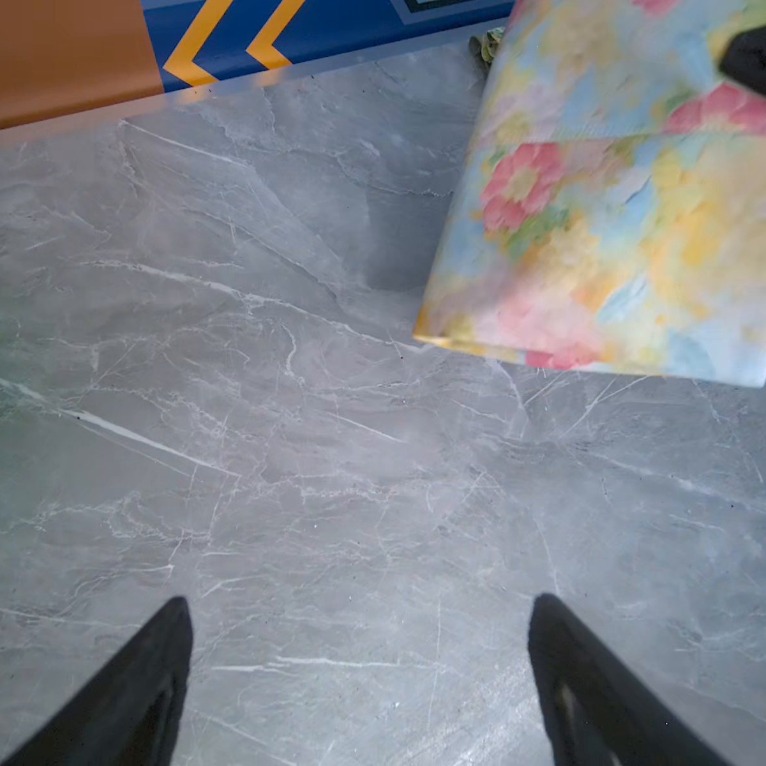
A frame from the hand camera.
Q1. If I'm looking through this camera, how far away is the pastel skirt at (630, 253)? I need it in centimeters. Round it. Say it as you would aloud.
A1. Twenty-one centimetres

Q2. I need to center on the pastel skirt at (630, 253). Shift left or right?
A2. Right

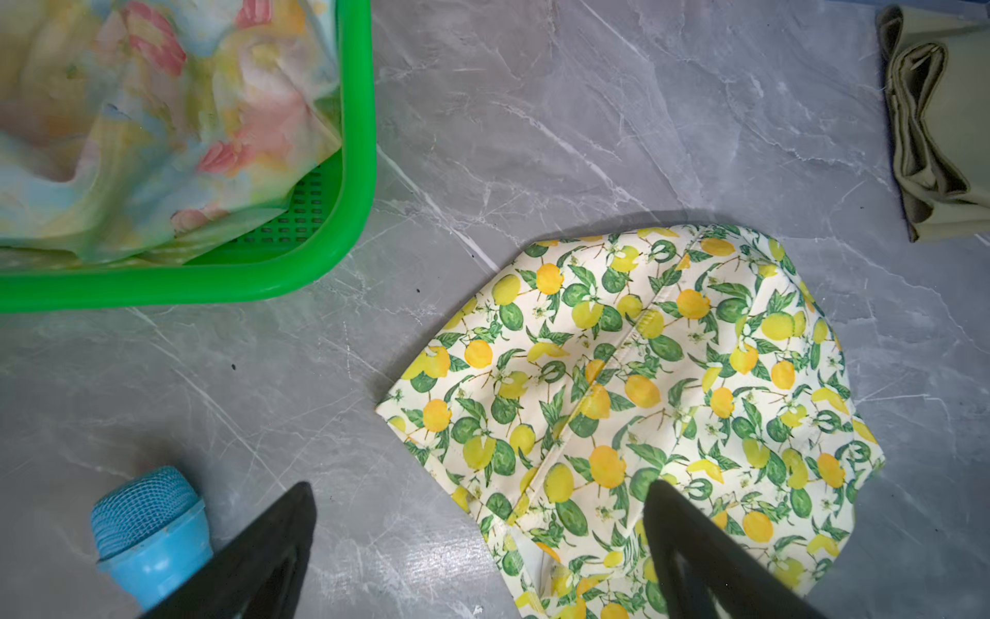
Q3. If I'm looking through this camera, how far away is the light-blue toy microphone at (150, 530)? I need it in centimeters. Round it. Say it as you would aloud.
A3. Nineteen centimetres

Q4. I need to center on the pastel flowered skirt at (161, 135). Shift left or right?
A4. Left

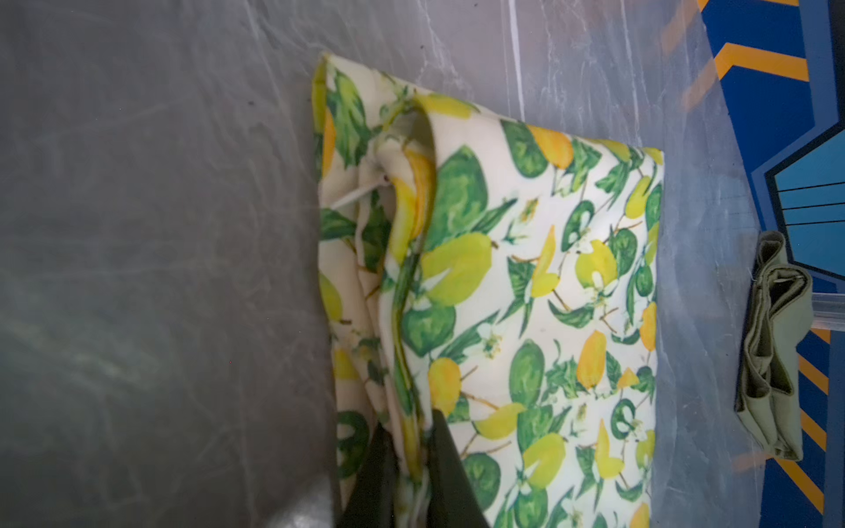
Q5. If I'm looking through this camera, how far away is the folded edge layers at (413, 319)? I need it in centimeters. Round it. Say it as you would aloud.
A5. Eight centimetres

